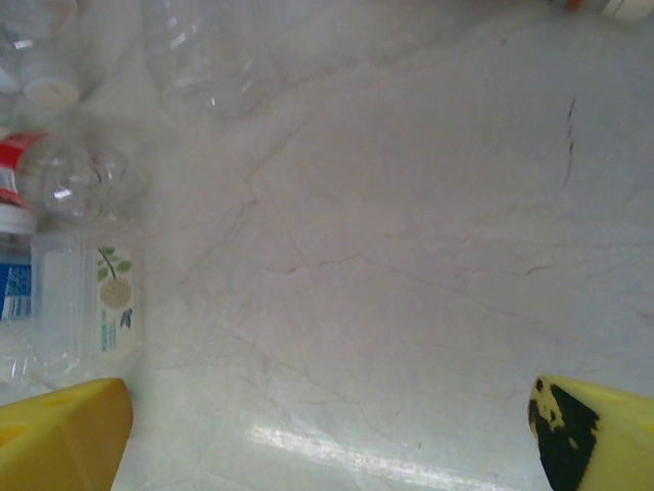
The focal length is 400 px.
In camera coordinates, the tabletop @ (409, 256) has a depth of 0.228 m.
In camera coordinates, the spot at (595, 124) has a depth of 0.195 m.
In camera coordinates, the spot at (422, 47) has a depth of 0.233 m.
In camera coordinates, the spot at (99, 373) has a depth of 0.270 m.
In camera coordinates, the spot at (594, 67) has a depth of 0.197 m.
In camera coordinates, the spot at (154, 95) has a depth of 0.317 m.
